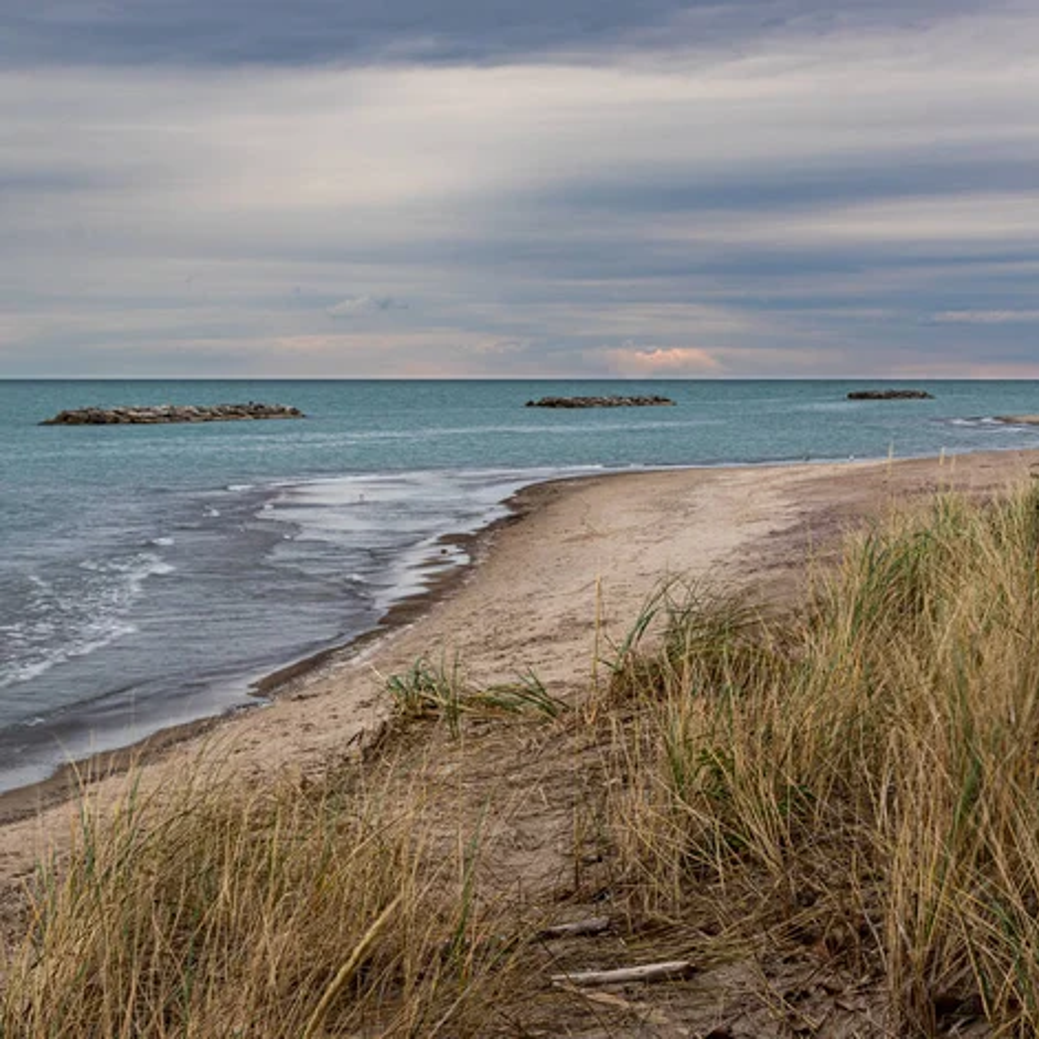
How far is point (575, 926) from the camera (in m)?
4.211
